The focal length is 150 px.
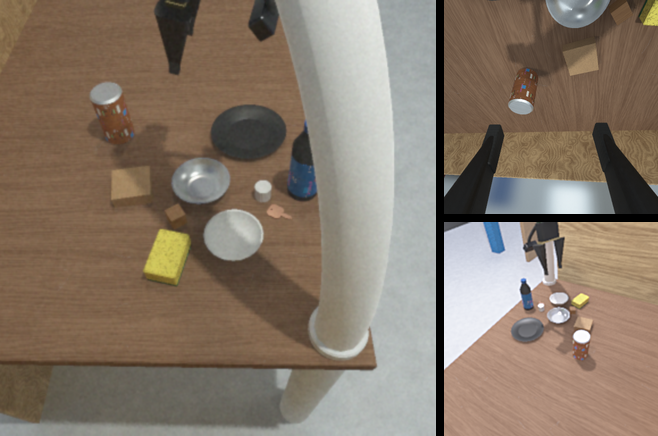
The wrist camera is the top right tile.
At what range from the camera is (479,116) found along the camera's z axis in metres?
0.681

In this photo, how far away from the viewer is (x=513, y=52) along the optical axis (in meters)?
0.402

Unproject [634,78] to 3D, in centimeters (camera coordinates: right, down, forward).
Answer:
(24.0, -8.1, 45.0)

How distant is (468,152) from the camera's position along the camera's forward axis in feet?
2.482

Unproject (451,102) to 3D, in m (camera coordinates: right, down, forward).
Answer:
(-0.402, -0.020, 0.602)

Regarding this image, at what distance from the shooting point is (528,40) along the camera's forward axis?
1.220ft

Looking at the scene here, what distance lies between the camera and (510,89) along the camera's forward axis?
521 millimetres

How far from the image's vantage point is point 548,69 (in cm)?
44.0

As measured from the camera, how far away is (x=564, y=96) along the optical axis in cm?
53.3

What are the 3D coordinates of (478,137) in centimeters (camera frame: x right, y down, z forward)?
(-38.9, 16.2, 80.2)

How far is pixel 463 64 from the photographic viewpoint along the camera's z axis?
44.6 cm

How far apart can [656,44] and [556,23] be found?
23.5cm

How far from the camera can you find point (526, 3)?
30.8cm

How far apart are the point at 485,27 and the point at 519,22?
8.3cm
